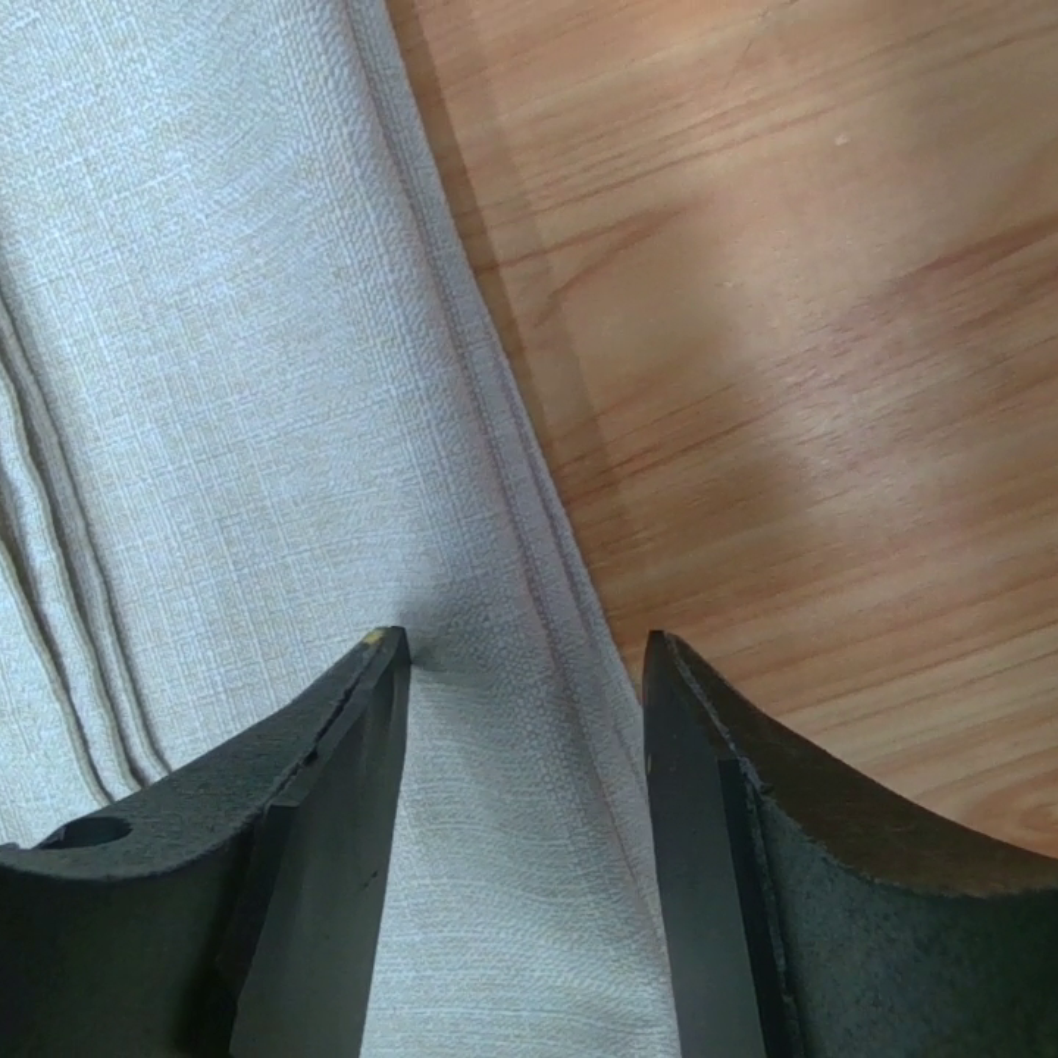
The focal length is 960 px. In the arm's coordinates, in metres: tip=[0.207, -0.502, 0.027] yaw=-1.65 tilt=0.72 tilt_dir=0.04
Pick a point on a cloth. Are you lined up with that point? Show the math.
Cloth: pixel (56, 435)
Going straight down, the gripper lands at: (529, 651)
Gap right in the picture: about -0.082 m
Gap up in the picture: about 0.034 m
Picture right, in the arm's axes = (cos(yaw), sin(yaw)) = (cos(-1.65), sin(-1.65)) = (-0.079, -0.997)
Picture up, in the arm's axes = (-sin(yaw), cos(yaw)) = (0.997, -0.079)
Move = gap right * picture right + gap up * picture up = -0.082 * (-0.079, -0.997) + 0.034 * (0.997, -0.079) = (0.040, 0.079) m
New position = tip + move = (0.207, -0.502) + (0.040, 0.079) = (0.247, -0.423) m
Distance to move = sqrt(0.040^2 + 0.079^2) = 0.089 m
Lined up (within 0.02 m)? 0.089 >= 0.02, so no
